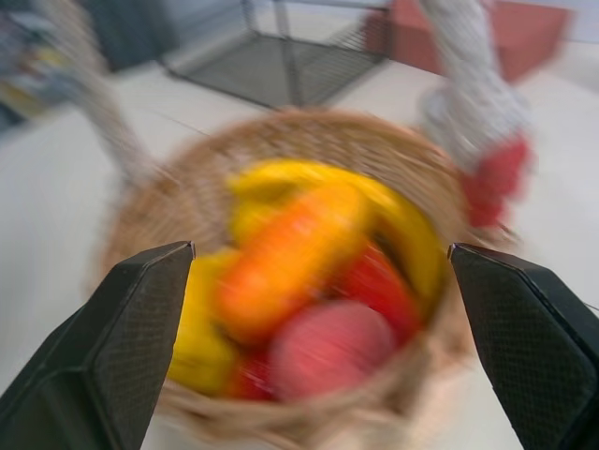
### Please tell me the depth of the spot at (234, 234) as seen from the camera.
23.8 centimeters

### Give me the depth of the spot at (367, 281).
19.3 centimeters

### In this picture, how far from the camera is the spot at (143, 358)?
6.9 centimeters

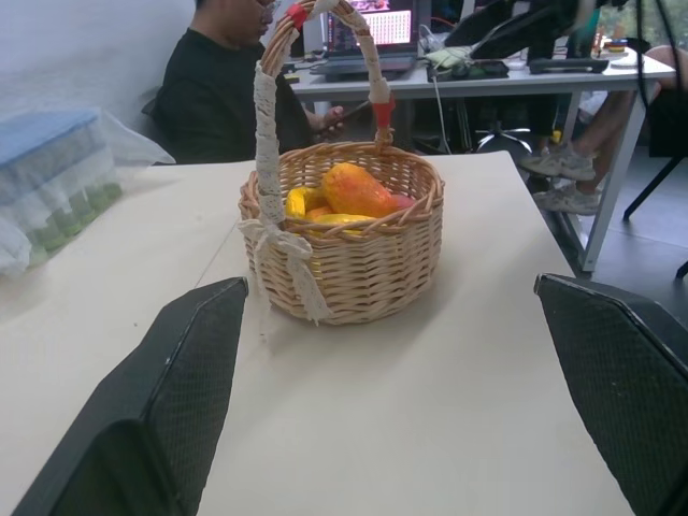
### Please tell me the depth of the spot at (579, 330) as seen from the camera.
8.5 centimeters

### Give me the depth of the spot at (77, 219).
67.3 centimeters

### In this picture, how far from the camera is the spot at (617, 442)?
7.3 centimeters

